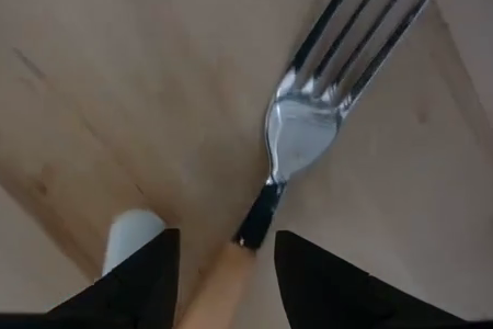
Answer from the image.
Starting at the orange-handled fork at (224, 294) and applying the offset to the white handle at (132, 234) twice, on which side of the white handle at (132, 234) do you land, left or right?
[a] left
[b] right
[a] left

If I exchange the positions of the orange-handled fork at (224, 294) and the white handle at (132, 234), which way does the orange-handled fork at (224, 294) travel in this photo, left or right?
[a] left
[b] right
[a] left

